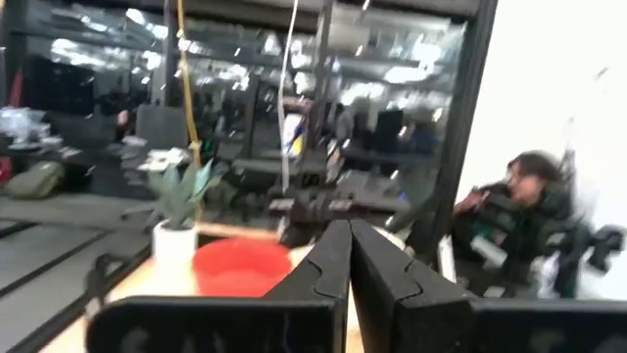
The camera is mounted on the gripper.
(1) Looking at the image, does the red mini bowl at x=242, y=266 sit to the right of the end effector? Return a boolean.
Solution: False
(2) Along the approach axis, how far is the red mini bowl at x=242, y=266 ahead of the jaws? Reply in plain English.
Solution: Looking down the gripper's axis, the fingertips are behind the red mini bowl at x=242, y=266 by 0.276 meters.
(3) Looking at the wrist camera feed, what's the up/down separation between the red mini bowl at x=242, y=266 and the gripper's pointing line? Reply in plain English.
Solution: For the arm to point straight at the red mini bowl at x=242, y=266, its up/down shift in the gripper's own frame is 0.208 meters down.
